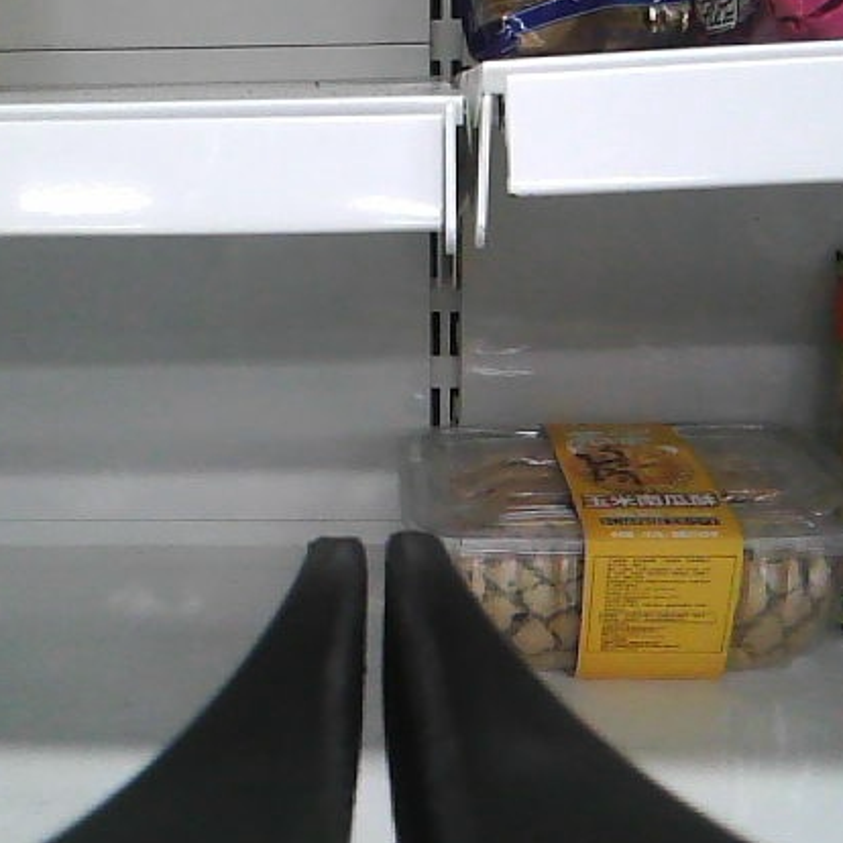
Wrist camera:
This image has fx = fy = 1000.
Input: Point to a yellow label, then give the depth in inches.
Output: <634, 544>, 18.4 inches
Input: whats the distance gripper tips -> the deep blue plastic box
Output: Not in view
